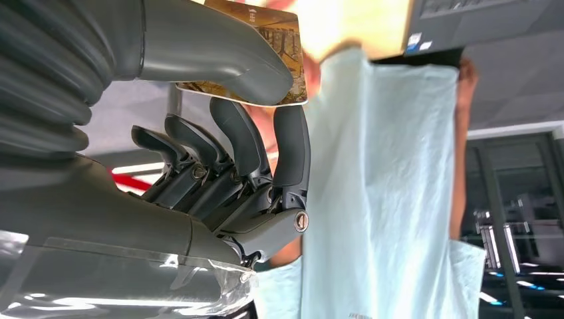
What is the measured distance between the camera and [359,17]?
471 mm

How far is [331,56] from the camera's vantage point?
22.19 inches
